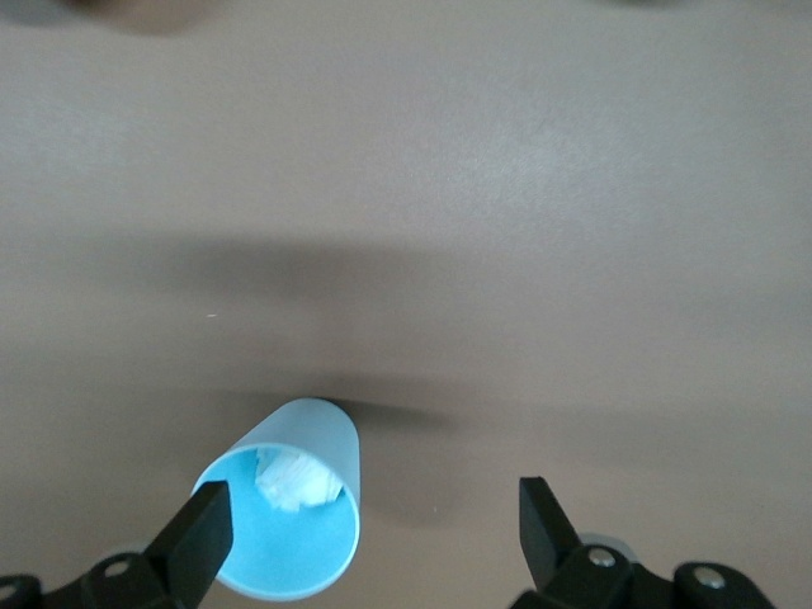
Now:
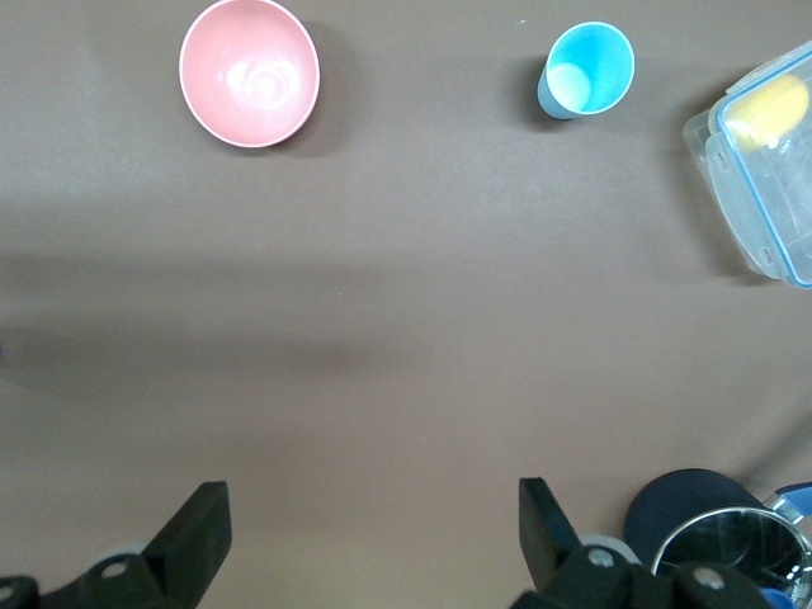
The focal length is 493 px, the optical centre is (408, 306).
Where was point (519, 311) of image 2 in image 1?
[552, 369]
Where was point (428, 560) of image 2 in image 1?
out of view
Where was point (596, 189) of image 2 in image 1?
[726, 133]
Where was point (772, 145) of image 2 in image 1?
out of view
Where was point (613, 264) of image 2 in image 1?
[743, 287]
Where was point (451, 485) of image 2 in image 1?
out of view
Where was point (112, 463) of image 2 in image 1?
out of view
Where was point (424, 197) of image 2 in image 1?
[374, 130]
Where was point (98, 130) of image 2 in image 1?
out of view
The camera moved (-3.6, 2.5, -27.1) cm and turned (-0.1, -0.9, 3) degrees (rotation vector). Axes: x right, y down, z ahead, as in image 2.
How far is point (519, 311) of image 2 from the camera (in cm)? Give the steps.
In image 1: (552, 369)
Lens distortion: small
With the camera's turn undone = (552, 369) rotated by (0.1, 0.9, -3) degrees = (564, 361)
Parallax in y = 361 - 311 = 50 px
Pixels from centre = 361 - 306 = 55 px
Depth = (focal length * move down - pixels from centre * move ahead) / parallax = (493 * 2.5 - 55 * (-27.1)) / 50 = (1232.5 - (-1490.5)) / 50 = 2723 / 50 = 54.5 cm
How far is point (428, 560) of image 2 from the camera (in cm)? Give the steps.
In image 1: out of view, so can't triangulate
Estimated depth ~ 61.7 cm
